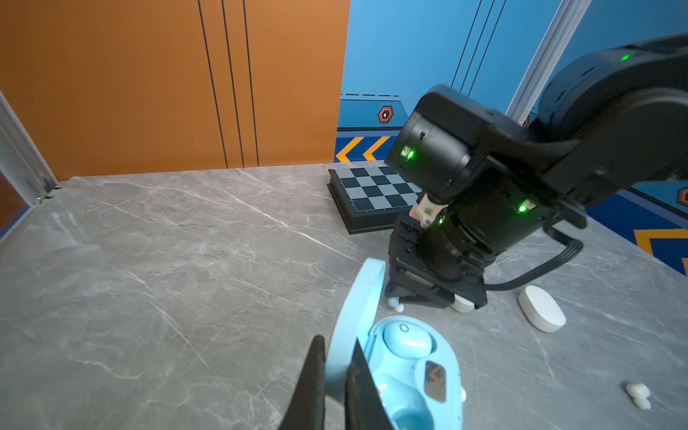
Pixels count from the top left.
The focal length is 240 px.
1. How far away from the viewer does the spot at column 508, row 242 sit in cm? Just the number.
19
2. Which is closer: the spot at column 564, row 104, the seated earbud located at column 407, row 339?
seated earbud located at column 407, row 339
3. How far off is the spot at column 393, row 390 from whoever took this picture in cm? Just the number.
9
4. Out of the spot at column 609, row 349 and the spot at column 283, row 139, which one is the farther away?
spot at column 283, row 139
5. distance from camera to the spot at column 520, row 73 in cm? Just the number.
71
